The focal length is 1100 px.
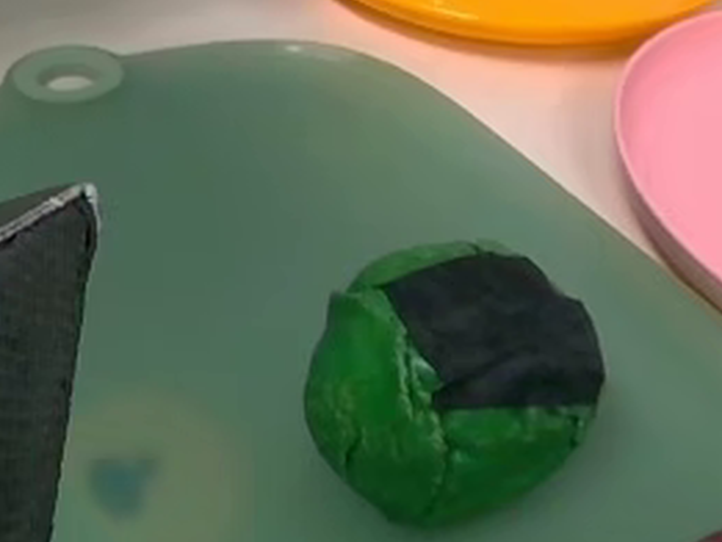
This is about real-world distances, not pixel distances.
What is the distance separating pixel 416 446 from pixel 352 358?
21 millimetres

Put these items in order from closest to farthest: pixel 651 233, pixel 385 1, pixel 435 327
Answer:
pixel 435 327 → pixel 651 233 → pixel 385 1

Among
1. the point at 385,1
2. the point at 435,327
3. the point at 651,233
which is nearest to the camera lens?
the point at 435,327

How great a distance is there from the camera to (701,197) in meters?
0.327

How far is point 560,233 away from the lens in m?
0.313

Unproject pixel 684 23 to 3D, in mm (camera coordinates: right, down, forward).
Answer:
(112, -86, 371)

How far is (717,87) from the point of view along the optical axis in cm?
37.0

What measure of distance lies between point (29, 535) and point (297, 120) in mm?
271

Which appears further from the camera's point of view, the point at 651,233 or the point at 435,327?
the point at 651,233

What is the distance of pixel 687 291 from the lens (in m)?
0.298

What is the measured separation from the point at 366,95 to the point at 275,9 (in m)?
0.068

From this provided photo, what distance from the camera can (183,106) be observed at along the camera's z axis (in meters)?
0.346

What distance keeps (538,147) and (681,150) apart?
0.045m

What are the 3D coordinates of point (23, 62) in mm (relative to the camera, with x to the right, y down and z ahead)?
(-111, -69, 356)

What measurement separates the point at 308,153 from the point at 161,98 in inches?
2.13

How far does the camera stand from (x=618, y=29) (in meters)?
0.384

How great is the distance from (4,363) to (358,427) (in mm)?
139

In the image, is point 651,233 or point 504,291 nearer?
point 504,291

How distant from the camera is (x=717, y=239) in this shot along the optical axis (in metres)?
0.312

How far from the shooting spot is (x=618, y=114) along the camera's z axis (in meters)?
0.329

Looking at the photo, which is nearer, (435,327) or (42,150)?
(435,327)

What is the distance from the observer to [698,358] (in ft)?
0.920

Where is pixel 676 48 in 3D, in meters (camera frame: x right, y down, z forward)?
(0.108, -0.076, 0.369)
